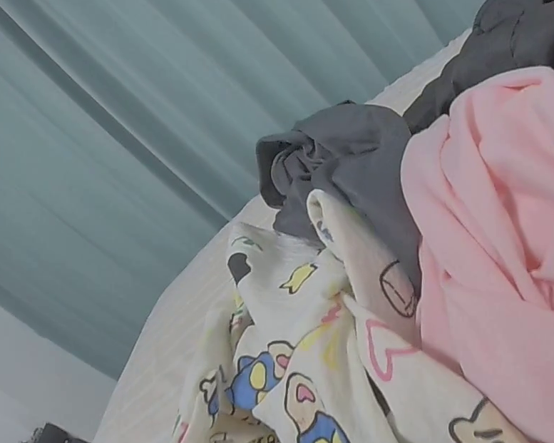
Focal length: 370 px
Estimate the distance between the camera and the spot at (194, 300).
0.84 meters.

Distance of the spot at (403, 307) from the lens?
0.14 meters.

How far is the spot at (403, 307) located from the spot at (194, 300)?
0.75 meters.

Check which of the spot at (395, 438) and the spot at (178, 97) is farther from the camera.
The spot at (178, 97).

